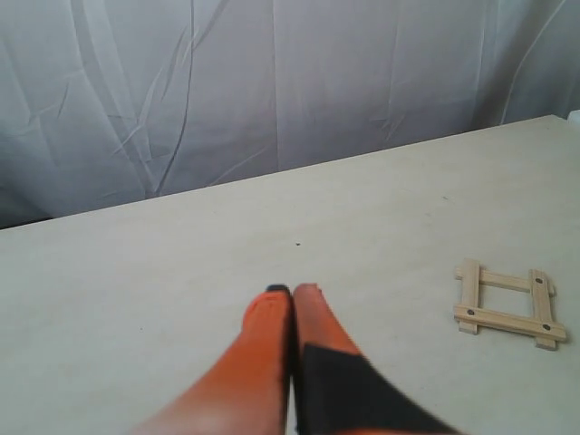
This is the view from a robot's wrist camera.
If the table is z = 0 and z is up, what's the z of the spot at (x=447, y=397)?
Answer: ~0.0 inches
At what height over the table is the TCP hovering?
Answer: ~11.4 inches
